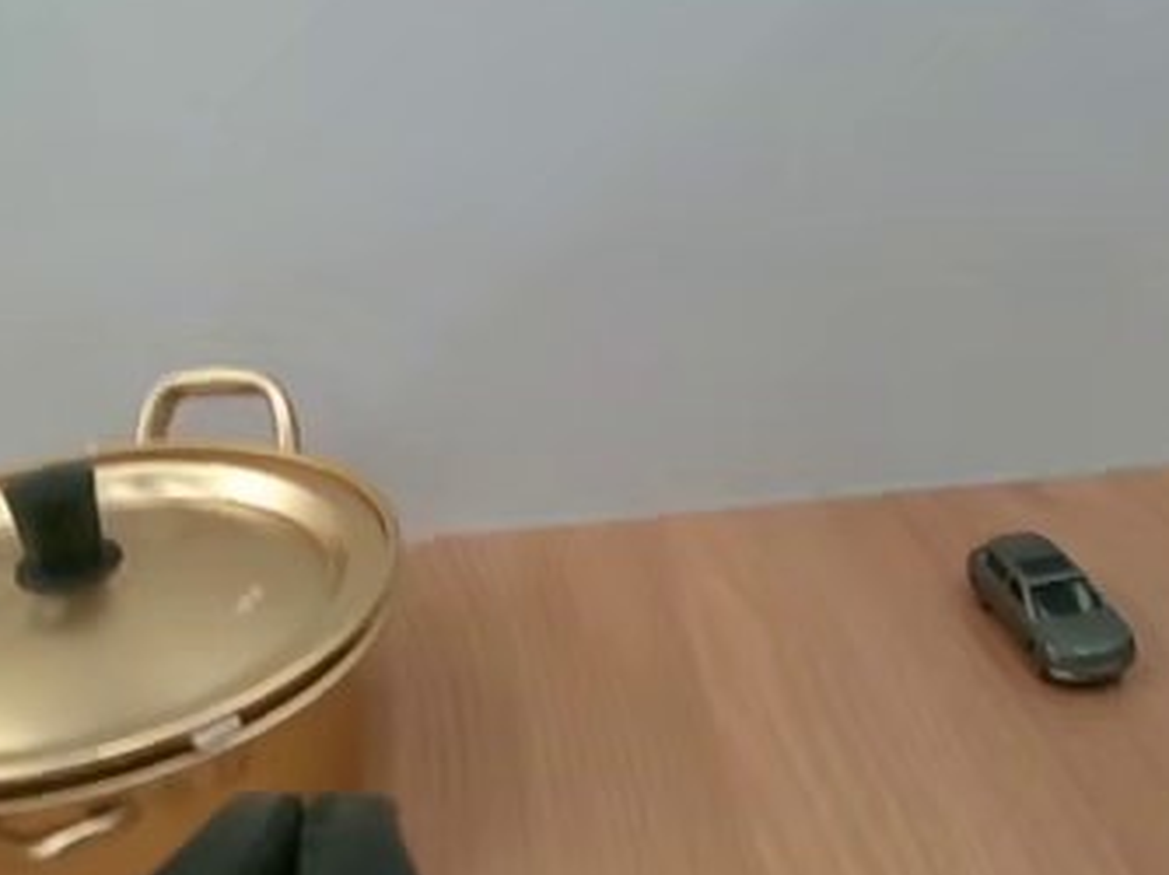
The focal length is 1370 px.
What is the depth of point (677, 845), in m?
0.345
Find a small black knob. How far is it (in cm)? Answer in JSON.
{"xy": [71, 554], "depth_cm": 33.8}
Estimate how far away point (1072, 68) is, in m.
0.436
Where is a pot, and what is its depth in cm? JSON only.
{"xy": [26, 677], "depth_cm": 30.9}
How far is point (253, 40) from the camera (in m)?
0.430
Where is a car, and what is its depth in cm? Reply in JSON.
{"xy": [1030, 582], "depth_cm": 39.9}
